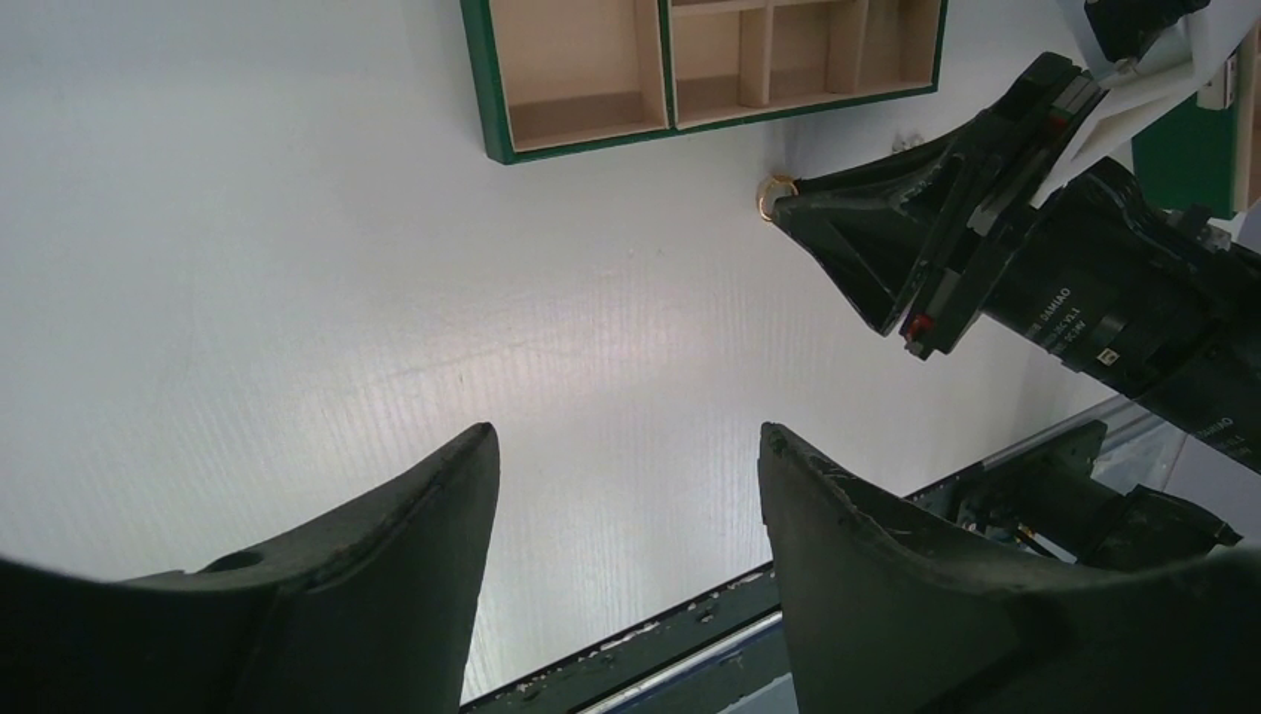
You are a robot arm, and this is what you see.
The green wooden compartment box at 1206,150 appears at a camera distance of 0.404 metres.
